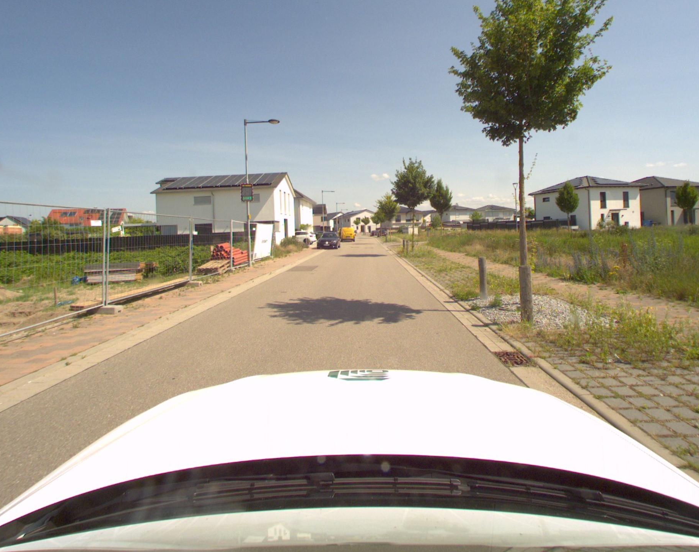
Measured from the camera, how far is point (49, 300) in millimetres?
18808

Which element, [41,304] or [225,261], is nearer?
[225,261]

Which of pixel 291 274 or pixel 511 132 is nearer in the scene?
pixel 511 132

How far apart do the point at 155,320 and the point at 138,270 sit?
20888 mm

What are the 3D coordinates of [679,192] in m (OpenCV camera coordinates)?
(39.46, -9.88, 43.08)

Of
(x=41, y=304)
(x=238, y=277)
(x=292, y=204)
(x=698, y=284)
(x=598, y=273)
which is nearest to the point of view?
(x=698, y=284)

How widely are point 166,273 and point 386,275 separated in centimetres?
1989

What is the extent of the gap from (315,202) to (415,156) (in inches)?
1434

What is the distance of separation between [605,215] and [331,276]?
2076 inches

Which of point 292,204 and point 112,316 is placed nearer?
point 112,316

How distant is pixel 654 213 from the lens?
2188 inches

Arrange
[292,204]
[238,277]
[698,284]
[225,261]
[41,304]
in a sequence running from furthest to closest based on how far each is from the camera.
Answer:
[292,204]
[41,304]
[225,261]
[238,277]
[698,284]

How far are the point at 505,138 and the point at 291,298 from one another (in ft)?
18.3

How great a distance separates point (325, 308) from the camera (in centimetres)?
756

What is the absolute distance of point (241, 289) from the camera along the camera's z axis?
10.2 meters

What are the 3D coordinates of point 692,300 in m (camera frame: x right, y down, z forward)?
(5.70, 0.39, 6.20)

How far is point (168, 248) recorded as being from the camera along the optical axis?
30.5m

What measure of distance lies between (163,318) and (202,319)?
0.75 meters

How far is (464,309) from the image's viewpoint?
7.16m

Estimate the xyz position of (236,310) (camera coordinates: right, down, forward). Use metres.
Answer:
(-2.27, 0.66, 7.60)

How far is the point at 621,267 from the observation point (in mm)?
8804

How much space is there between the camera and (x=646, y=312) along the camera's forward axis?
5096 millimetres

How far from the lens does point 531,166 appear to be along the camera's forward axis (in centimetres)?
647
